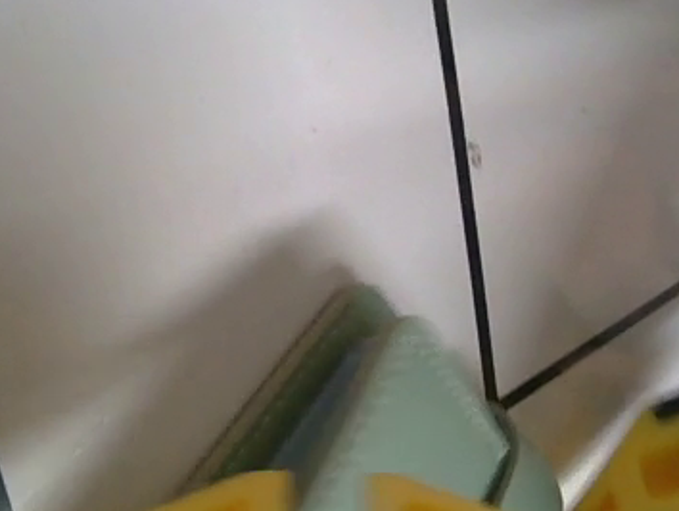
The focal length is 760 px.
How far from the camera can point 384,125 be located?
0.139 metres

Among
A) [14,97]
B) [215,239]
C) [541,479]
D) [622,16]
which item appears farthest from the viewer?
[622,16]

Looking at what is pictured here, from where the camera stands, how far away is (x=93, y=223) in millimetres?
105

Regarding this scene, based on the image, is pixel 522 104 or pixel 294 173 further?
pixel 522 104

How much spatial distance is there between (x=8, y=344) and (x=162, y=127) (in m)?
0.037

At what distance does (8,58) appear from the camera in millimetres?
95

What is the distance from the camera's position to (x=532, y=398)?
0.579ft

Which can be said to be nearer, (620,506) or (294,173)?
(294,173)

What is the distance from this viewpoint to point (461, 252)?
0.156 metres

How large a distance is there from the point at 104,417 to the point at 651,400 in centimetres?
15.9

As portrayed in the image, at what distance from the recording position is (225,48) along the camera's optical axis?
116 mm

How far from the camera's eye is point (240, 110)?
11.9 centimetres

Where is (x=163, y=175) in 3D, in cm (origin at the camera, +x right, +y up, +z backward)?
(-2.6, 1.2, -11.1)

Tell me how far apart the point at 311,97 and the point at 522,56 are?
59 mm

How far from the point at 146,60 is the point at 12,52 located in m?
0.019

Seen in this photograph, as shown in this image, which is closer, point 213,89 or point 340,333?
point 213,89

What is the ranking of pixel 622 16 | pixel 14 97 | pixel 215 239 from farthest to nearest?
pixel 622 16
pixel 215 239
pixel 14 97

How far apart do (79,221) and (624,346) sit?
15.0cm

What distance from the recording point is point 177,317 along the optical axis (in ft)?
0.378

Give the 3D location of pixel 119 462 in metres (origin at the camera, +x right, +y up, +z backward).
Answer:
(-0.032, -0.030, -0.111)

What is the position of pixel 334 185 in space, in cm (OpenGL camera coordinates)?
(-0.1, 1.2, -13.3)

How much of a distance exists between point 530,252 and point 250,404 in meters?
0.077

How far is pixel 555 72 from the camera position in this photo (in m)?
0.171
